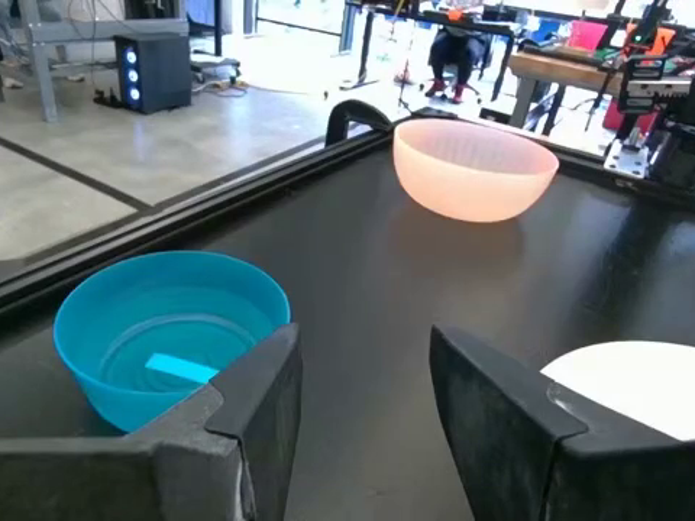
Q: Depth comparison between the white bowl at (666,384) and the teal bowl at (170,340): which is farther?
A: the teal bowl
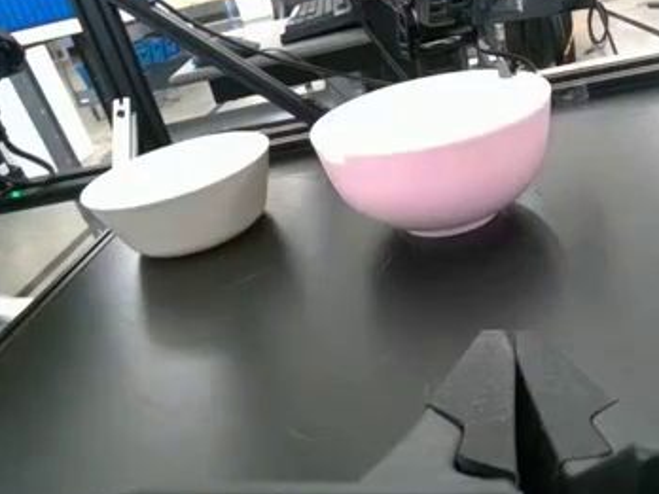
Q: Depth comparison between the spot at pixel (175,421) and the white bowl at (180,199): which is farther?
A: the white bowl at (180,199)
